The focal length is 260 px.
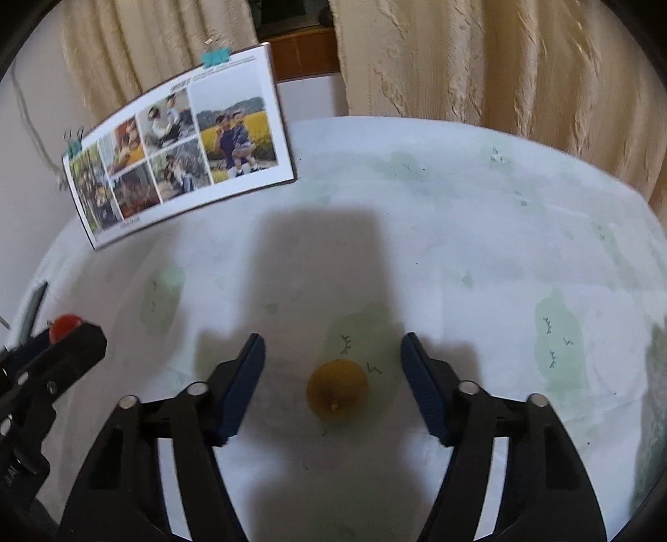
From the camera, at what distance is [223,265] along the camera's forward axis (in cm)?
17.6

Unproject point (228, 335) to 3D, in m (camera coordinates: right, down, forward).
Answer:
(-0.060, 0.036, 0.139)

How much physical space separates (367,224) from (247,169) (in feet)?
0.422

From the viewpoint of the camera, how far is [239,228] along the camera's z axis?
7.87 inches

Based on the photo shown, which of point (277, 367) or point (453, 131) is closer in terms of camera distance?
point (277, 367)

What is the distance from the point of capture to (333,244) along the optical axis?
172 mm

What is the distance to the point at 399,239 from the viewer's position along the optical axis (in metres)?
0.167

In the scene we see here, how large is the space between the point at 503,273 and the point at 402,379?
3.73 inches

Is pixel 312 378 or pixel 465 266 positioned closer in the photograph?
pixel 312 378

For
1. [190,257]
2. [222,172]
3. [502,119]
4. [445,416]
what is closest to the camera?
[445,416]

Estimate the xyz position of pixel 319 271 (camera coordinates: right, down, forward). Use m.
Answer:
(-0.007, -0.002, 0.160)

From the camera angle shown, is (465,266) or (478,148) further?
(478,148)

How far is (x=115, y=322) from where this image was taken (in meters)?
0.157

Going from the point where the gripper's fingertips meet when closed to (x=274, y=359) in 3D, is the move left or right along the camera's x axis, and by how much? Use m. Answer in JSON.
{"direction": "left", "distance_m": 0.030}

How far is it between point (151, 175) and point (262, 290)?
189 millimetres

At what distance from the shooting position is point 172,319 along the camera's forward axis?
15.2 cm

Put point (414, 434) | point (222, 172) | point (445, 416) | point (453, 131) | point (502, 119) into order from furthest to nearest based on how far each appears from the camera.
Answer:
point (502, 119)
point (453, 131)
point (222, 172)
point (414, 434)
point (445, 416)

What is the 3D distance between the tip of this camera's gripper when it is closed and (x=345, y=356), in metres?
0.010

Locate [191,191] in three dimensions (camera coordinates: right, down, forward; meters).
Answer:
(-0.141, -0.083, 0.224)

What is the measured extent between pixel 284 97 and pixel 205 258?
20.17 inches

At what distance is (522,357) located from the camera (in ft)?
0.341

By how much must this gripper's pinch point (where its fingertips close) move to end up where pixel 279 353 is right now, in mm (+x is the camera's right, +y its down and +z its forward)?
(-28, 6, 0)

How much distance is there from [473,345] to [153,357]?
194mm

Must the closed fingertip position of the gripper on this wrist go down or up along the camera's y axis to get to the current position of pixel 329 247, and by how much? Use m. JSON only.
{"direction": "up", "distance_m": 0.054}

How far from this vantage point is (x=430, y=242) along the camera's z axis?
0.162 m

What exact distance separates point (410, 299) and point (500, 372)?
0.066 m

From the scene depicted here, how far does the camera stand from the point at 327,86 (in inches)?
18.27
